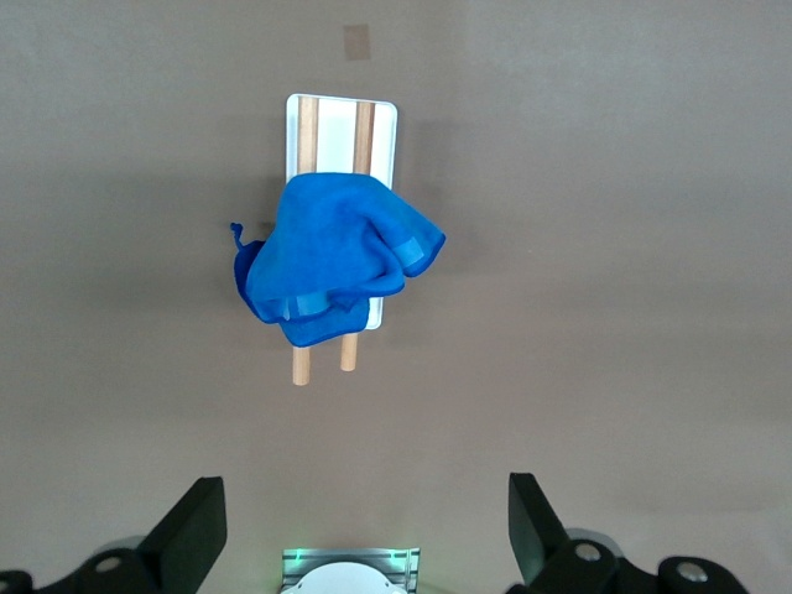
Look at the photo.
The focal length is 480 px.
Operator: Report the distance the towel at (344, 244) lies ahead of the fingertips along the gripper's heading. Give it in cm.
Robot: around 20.2 centimeters
Operator: What is the two-direction offset between the gripper axis and the towel? Give it in cm.
Robot: left by 3.1 centimeters; up by 8.8 centimeters
